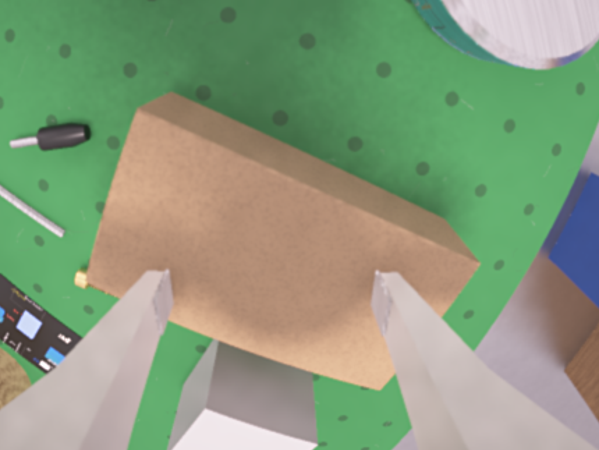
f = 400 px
Estimate the true distance between the card seen at <27, 326> and the box seen at <266, 241>.
168 mm
Estimate the true distance between the cube seen at <243, 417> and pixel <482, 185>.
139 mm
Estimate the true distance between pixel <52, 64> and the plug seen at <56, 137>.
31 mm
Estimate the true distance between pixel <510, 84> and pixel <78, 275>.
207 mm
Estimate the true distance between pixel <562, 226> and pixel <41, 140>.
1492 mm
The card seen at <27, 326> nearer to the lens than the plug seen at <56, 137>? True or false?
false
What's the z-distance of the box seen at <266, 241> from the camera?
126 mm
